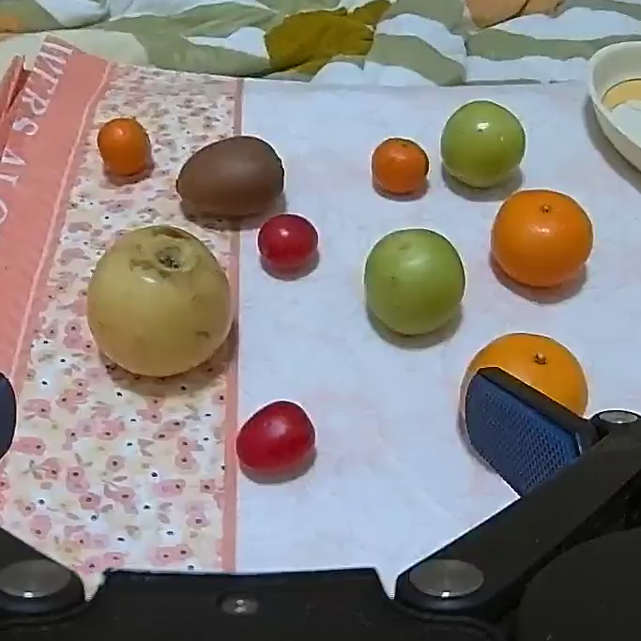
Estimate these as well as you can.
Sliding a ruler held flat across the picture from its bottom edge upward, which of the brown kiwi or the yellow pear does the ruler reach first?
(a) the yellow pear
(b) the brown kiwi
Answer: a
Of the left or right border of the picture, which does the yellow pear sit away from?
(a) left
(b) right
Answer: b
